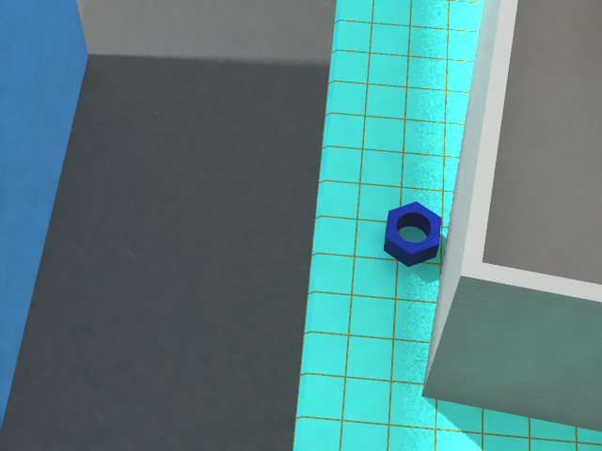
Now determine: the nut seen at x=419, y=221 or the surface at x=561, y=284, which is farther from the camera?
The nut seen at x=419, y=221.
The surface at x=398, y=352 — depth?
Approximately 0.323 m.
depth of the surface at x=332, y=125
Approximately 0.362 m.
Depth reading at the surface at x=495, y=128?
Approximately 0.272 m.
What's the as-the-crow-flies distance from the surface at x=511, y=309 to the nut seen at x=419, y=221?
Approximately 0.083 m.
